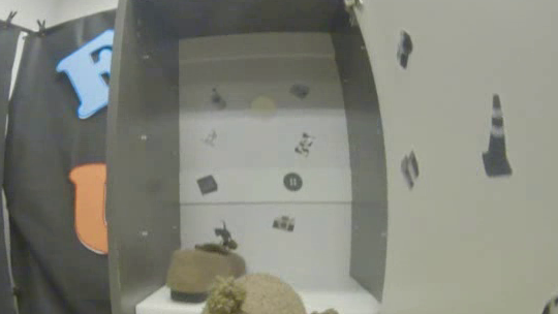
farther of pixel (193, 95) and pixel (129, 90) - Pixel (193, 95)
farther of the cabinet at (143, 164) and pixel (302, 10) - Pixel (302, 10)
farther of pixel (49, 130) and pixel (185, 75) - Pixel (49, 130)
